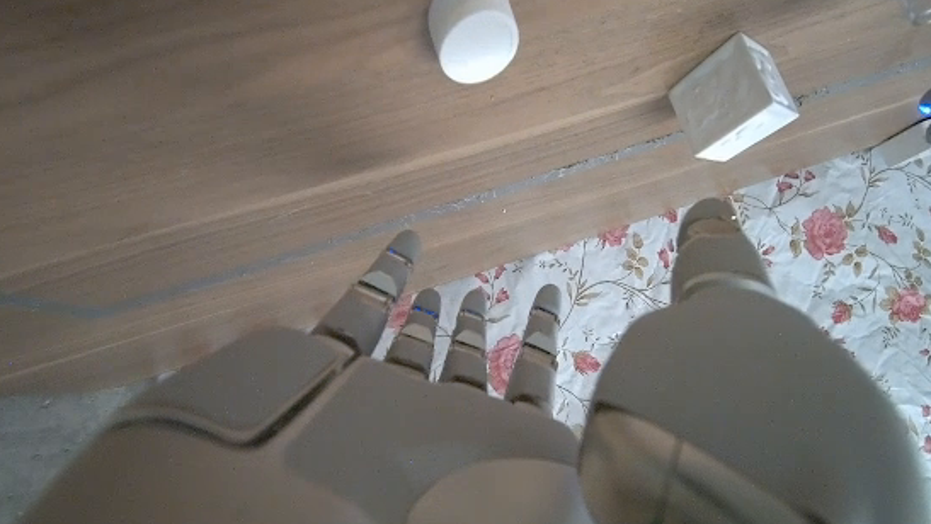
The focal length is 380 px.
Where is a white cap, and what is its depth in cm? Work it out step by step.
Position in the image: (470, 17)
Edge pixels: (432, 40), (513, 16)
Apparent size = sqrt((513 - 432)^2 + (40 - 16)^2) = 84 px
Actual size: about 3.6 cm
Depth = focal length * actual size / apparent size = 380 * 3.6 / 84 = 16.3 cm
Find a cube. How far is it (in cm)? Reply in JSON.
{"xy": [731, 99], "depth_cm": 25.4}
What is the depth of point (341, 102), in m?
0.195
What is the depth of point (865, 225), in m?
0.681
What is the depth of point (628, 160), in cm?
38.5
